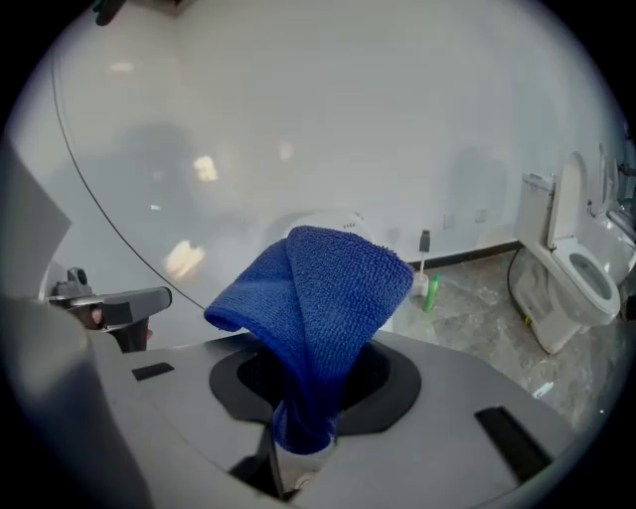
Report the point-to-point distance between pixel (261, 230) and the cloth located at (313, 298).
Somewhere around 101.5 cm.

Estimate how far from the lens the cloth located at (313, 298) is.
The camera is 7.3 cm from the cloth located at (313, 298).

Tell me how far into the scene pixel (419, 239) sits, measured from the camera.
About 85.2 cm from the camera.

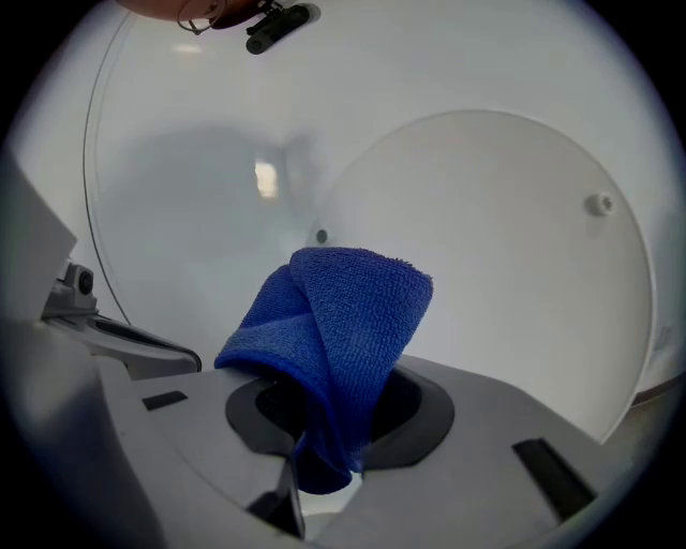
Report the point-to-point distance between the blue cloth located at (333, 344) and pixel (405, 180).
Somewhere around 45.6 cm.

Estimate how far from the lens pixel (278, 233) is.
The camera is 62.0 cm from pixel (278, 233).

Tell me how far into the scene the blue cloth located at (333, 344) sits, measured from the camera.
About 7.2 cm from the camera.

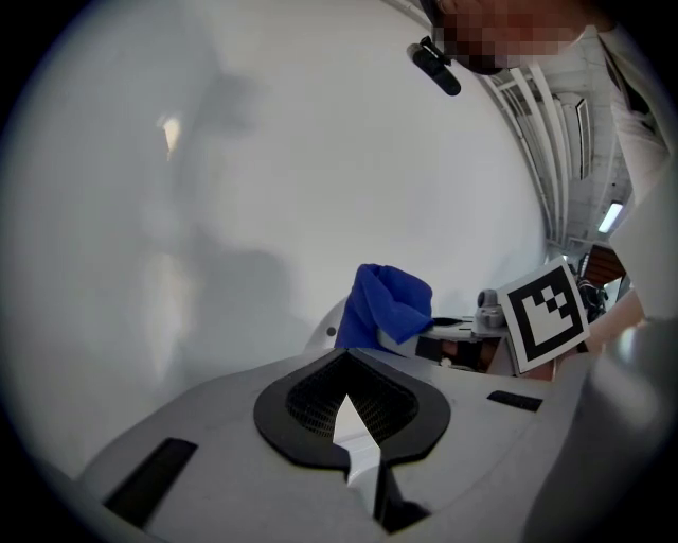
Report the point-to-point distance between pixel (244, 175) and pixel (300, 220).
Somewhere around 21.6 cm.

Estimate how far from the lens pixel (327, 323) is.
The camera is 25.4 cm from pixel (327, 323).

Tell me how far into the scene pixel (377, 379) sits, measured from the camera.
About 7.3 cm from the camera.

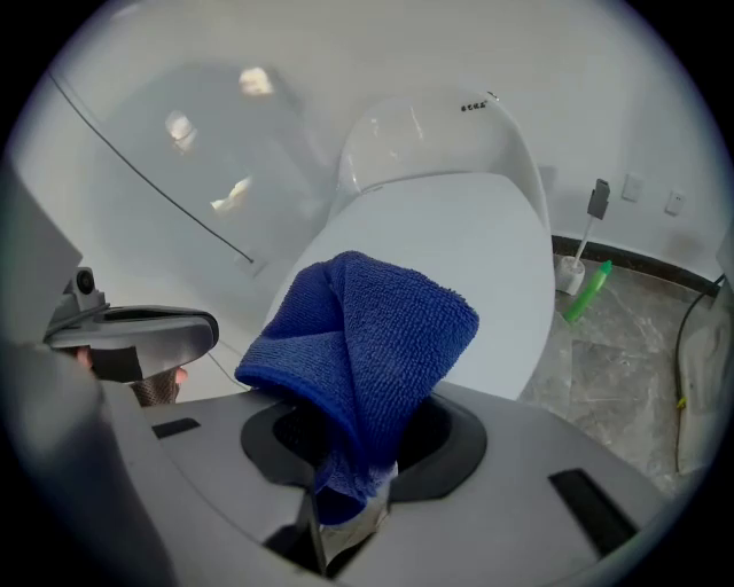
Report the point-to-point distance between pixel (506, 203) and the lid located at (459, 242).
Somewhere around 10.2 cm.

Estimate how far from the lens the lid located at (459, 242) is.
The camera is 19.6 cm from the lid located at (459, 242).

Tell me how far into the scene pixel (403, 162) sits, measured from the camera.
About 33.2 cm from the camera.

